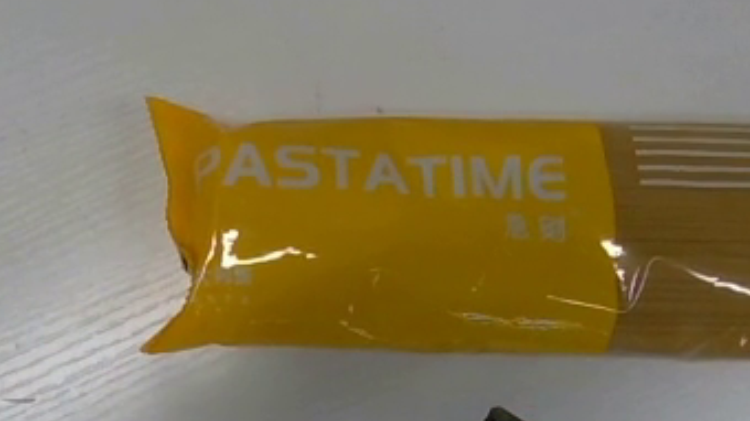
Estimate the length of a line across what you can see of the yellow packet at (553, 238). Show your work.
Real size ≈ 7.8 cm
Endpoints: (553, 348), (555, 121)
Size in the image = √((555 − 553)² + (348 − 121)²) = 227 px
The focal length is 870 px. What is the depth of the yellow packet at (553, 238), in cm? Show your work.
Distance = focal length × real size ÷ size in the image = 870 × 7.8 ÷ 227 = 29.9 cm
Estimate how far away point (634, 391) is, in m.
0.311
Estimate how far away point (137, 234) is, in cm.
31.0
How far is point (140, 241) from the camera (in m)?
0.310
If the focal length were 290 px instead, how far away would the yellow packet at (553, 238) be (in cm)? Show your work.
Distance = focal length × real size ÷ size in the image = 290 × 7.8 ÷ 227 = 10.0 cm
